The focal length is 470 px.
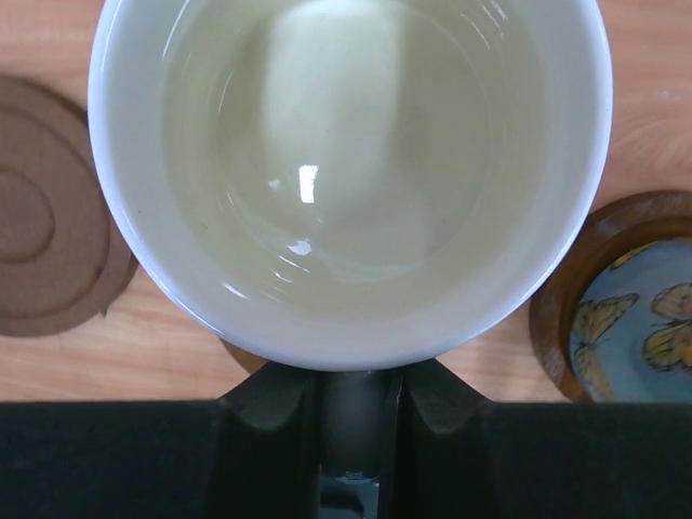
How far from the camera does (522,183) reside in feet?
0.351

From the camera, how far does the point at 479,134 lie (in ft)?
0.415

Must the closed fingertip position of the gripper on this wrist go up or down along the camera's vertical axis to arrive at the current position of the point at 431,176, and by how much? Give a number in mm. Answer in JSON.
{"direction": "up", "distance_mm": 44}

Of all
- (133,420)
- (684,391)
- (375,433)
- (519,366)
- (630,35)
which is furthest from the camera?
(519,366)

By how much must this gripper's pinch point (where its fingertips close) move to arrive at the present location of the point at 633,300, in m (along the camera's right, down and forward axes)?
(0.099, -0.005, 0.014)

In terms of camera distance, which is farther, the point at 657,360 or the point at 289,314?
the point at 657,360

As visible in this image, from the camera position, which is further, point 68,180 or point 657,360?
point 68,180

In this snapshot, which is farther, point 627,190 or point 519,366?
point 519,366

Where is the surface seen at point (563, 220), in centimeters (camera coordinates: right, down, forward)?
(4.4, -0.8, 9.3)

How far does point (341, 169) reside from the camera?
5.78 inches

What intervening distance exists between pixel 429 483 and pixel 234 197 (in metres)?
0.100

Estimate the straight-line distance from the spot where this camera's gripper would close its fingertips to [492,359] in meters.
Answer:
0.098

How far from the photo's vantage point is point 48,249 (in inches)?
7.88

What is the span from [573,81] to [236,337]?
0.086 metres

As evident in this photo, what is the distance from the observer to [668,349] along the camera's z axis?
0.138 m

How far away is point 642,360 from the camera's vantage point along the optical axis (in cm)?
14.7

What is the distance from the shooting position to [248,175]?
0.138 metres

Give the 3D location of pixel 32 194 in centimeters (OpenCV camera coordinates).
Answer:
(-12.8, -2.7, 19.5)

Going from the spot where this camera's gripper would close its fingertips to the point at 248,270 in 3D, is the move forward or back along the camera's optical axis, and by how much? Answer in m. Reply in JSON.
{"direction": "back", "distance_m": 0.030}

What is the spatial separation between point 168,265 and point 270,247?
4.3 cm

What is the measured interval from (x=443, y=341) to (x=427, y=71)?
8.3 centimetres

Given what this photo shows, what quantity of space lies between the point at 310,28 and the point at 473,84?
0.050 m

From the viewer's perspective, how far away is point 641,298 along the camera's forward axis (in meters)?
0.160

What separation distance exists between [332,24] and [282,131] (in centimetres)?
3.4

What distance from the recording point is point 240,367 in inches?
8.68

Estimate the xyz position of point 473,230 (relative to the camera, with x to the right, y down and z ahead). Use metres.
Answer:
(0.033, -0.007, 0.120)

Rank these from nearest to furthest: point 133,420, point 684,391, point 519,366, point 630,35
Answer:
point 133,420 → point 684,391 → point 630,35 → point 519,366
